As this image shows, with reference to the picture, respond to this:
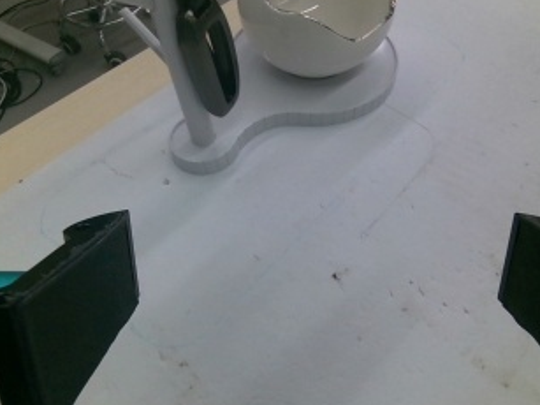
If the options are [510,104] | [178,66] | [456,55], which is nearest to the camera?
[178,66]

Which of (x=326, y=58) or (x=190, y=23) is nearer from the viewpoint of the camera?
(x=190, y=23)

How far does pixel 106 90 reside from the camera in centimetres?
40.0

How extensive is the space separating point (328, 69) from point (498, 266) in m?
0.201

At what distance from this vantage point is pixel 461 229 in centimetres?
28.2

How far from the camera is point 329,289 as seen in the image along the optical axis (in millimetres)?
260

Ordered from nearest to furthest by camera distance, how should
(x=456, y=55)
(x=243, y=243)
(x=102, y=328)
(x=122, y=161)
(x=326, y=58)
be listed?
(x=102, y=328) < (x=243, y=243) < (x=326, y=58) < (x=122, y=161) < (x=456, y=55)

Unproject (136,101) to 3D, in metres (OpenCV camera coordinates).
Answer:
(-0.132, -0.100, 0.382)

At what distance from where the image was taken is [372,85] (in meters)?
0.350

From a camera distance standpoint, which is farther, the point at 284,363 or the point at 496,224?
the point at 496,224

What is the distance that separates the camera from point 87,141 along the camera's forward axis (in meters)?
0.342

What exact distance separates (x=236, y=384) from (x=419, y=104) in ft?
0.937

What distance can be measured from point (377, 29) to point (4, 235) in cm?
33.1

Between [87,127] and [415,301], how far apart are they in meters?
0.327

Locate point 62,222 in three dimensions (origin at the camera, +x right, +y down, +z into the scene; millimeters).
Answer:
(-160, 16, 297)

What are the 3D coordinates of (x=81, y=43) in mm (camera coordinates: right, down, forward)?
(-717, -607, 1471)

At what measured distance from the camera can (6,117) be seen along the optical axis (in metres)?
1.274

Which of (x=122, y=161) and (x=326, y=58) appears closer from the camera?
(x=326, y=58)

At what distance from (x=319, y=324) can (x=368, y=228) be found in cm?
8.3

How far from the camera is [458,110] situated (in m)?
0.349

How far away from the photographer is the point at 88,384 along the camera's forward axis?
233 mm

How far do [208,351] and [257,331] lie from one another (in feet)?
0.109

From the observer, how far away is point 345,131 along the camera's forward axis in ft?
1.110
